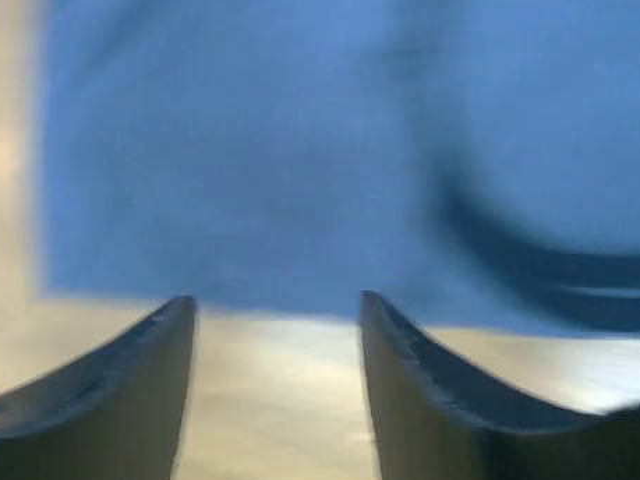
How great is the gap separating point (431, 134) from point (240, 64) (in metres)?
0.107

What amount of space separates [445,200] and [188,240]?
0.464 feet

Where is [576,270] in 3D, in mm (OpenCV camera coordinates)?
(117, 14, 256)

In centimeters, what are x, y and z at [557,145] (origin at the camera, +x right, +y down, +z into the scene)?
(10.7, -4.3, 25.4)

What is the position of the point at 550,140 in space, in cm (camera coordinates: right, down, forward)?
(10.5, -4.5, 25.4)

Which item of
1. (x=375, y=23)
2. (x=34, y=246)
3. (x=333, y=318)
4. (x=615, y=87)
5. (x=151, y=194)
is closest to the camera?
(x=615, y=87)

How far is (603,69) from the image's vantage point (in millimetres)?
246

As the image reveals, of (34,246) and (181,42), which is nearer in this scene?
(181,42)

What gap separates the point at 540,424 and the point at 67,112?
0.329 m

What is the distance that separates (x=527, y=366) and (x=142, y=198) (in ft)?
0.732

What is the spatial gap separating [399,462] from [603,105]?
0.213 m

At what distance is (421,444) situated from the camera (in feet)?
0.250

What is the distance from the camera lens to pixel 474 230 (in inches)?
10.51

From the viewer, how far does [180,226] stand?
1.014 ft

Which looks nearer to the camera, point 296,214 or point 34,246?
point 296,214

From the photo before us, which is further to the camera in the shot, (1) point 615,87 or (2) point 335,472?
(2) point 335,472

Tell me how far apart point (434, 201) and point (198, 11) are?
16.2cm

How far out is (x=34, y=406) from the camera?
0.242 ft

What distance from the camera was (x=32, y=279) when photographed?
341mm

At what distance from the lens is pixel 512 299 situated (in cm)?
26.5

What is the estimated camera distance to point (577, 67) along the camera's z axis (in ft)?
0.815

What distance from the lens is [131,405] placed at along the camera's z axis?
0.293ft

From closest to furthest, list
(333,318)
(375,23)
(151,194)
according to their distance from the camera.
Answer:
(375,23)
(333,318)
(151,194)
